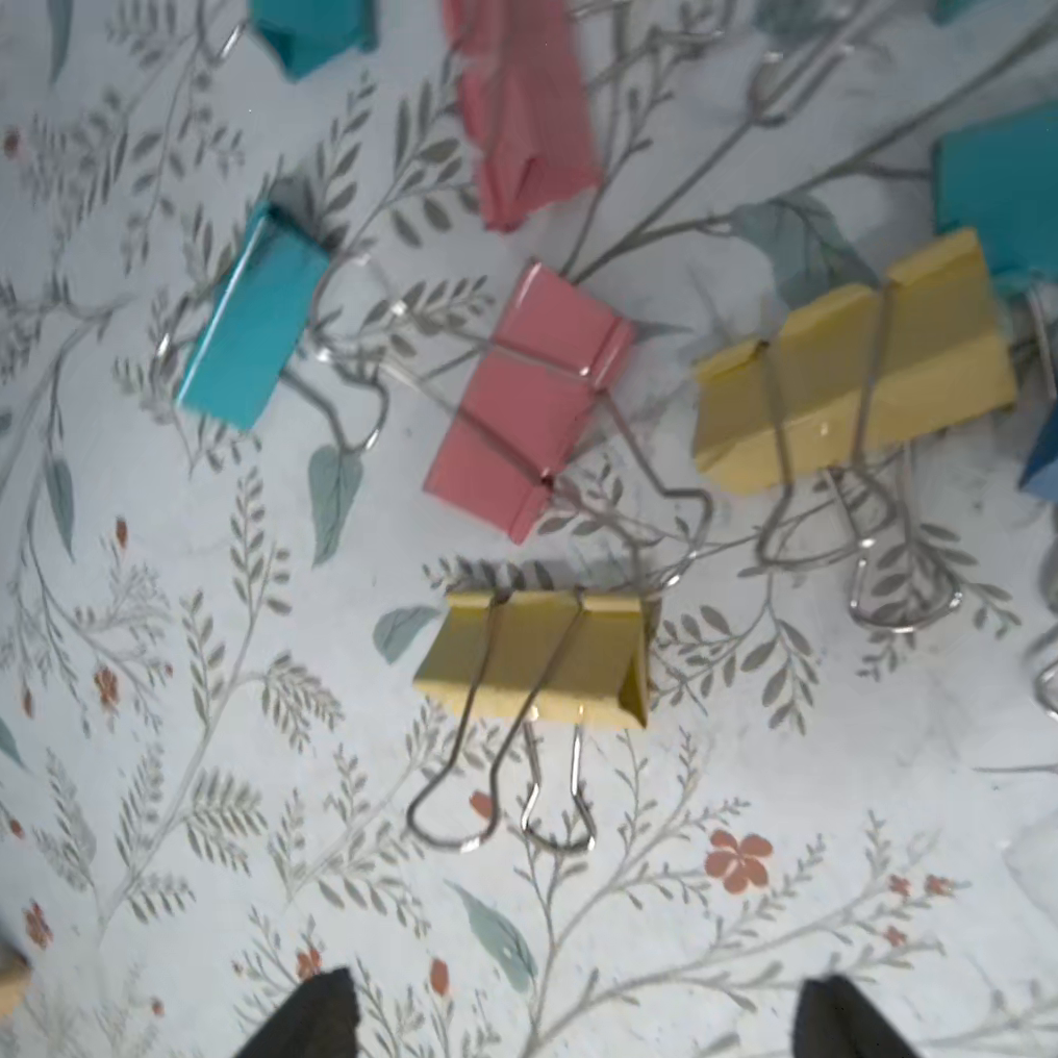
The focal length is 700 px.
Prompt: What's the physical length of the teal clip near 261,309?
Response: approximately 2.0 in

Prompt: The teal clip near 261,309 vs the yellow clip near 949,375, which is nearer the lens?
Response: the yellow clip

